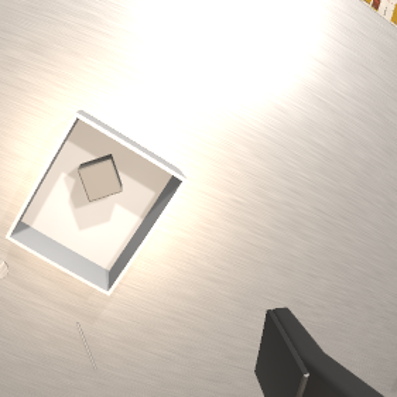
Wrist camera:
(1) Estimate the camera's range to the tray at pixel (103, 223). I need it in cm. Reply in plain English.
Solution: Measured from the camera, the tray at pixel (103, 223) is 39.3 centimeters away.
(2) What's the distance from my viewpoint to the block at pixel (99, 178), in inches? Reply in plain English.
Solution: The estimated depth of the block at pixel (99, 178) from the camera is 13.7 inches.
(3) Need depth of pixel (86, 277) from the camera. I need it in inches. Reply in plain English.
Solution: In camera coordinates, pixel (86, 277) has a depth of 14.2 inches.
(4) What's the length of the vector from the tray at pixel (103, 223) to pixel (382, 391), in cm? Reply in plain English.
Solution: The direct distance between the tray at pixel (103, 223) and pixel (382, 391) works out to 51.4 centimeters.
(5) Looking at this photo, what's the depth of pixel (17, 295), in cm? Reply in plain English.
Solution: Along the camera's viewing axis, pixel (17, 295) is 39.9 centimeters out.
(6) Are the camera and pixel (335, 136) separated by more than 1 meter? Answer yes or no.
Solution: No.
